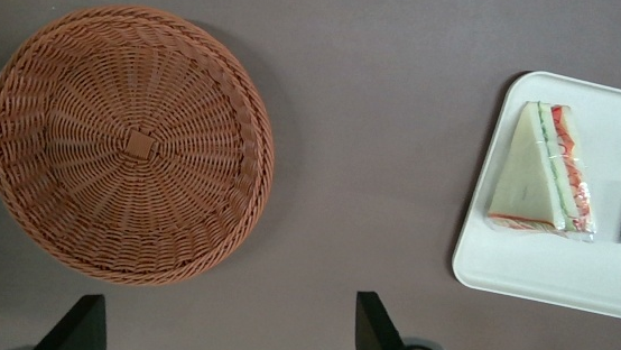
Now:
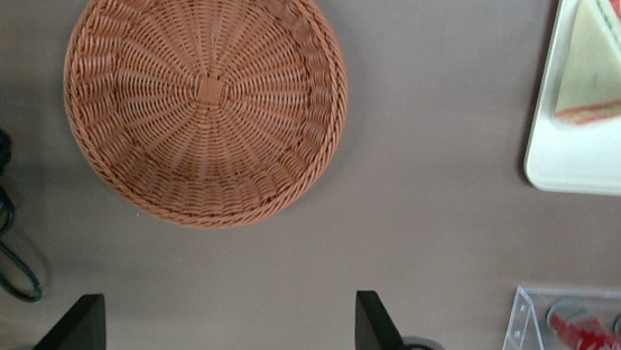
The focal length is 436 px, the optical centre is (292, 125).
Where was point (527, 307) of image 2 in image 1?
out of view
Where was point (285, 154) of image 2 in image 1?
[209, 217]
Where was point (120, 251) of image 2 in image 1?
[31, 290]
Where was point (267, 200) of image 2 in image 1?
[182, 263]
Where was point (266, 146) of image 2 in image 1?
[191, 206]
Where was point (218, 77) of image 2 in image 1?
[149, 133]
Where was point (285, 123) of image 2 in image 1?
[212, 187]
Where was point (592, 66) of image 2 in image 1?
[524, 177]
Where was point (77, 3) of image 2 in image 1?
[19, 38]
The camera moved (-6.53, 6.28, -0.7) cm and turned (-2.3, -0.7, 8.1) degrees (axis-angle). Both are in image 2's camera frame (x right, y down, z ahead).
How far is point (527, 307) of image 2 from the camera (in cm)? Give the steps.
In image 1: out of view, so can't triangulate
Depth by eye: about 57.4 cm
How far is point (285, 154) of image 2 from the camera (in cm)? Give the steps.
In image 1: (209, 217)
Lens distortion: small
Corrected for the turn = (209, 217) rotated by (2.3, 0.7, -8.1) degrees = (228, 209)
Disparity in x = 228 - 285 = -57 px
Pixels from centre = 228 - 292 = -64 px
Depth = (focal length * move right - pixels from centre * move ahead) / disparity = (436 * (-6.53) - (-64) * (-0.7)) / (-57) = (-2847.08 - 44.8) / (-57) = -2891.88 / (-57) = 50.7 cm
